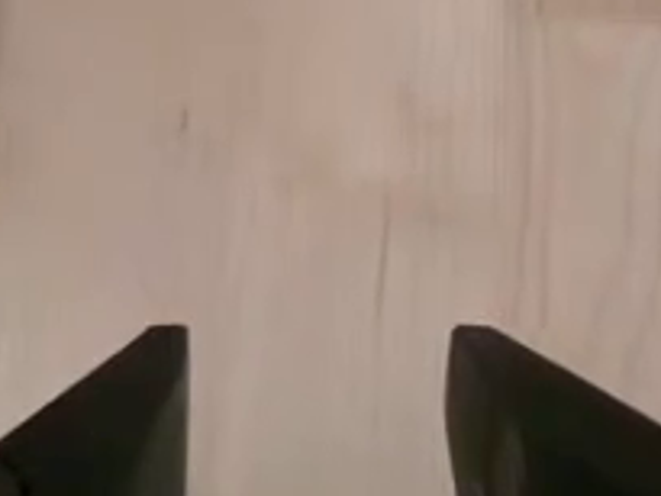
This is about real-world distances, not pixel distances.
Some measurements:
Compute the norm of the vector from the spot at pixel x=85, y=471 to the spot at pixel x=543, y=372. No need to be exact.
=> 0.04 meters
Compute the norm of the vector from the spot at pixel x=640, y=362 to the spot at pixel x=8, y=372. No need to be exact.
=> 0.11 meters
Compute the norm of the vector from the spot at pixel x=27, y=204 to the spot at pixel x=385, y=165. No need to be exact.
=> 0.07 meters
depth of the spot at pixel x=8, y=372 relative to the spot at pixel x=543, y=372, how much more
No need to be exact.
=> 0.08 meters
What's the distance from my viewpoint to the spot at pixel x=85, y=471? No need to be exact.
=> 0.07 meters
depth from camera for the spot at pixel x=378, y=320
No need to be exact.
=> 0.18 meters
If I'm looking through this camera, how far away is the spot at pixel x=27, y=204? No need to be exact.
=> 0.19 meters
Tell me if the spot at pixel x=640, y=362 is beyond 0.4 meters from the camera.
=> no
